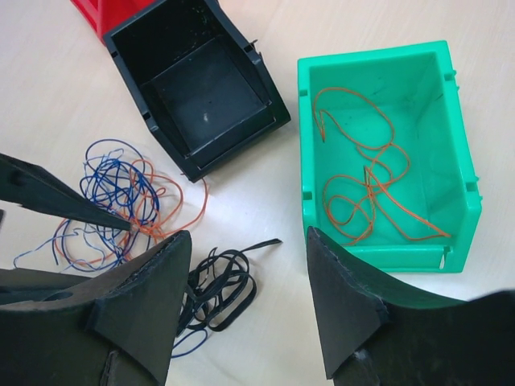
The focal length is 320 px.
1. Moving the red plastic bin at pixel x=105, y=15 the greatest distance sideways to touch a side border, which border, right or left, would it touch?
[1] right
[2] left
[1]
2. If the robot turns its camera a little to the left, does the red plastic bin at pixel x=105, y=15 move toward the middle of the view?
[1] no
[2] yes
[2]
